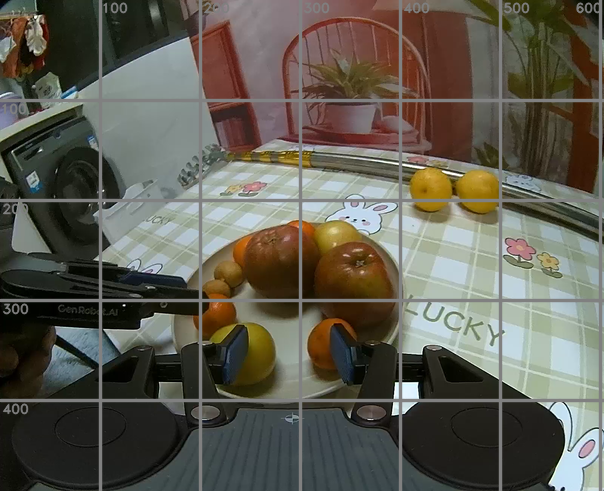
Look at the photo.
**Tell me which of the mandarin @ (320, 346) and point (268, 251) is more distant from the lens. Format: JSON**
{"result": "point (268, 251)"}

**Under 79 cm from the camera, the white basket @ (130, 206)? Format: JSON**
{"result": false}

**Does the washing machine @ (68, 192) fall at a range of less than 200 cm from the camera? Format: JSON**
{"result": true}

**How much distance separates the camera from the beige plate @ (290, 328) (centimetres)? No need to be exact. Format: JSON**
{"result_cm": 23}

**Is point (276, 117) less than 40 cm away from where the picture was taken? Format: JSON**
{"result": false}

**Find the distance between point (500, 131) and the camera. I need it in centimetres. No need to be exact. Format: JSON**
{"result_cm": 50}

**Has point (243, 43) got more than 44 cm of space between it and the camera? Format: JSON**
{"result": true}

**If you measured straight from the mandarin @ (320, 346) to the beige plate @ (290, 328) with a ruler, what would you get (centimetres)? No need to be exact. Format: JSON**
{"result_cm": 6}

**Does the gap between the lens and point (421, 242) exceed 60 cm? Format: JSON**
{"result": false}

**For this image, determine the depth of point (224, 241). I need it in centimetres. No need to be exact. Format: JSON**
{"result_cm": 36}

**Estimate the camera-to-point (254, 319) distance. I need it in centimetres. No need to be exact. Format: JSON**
{"result_cm": 25}

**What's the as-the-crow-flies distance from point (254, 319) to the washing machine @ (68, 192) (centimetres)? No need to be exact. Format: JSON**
{"result_cm": 138}

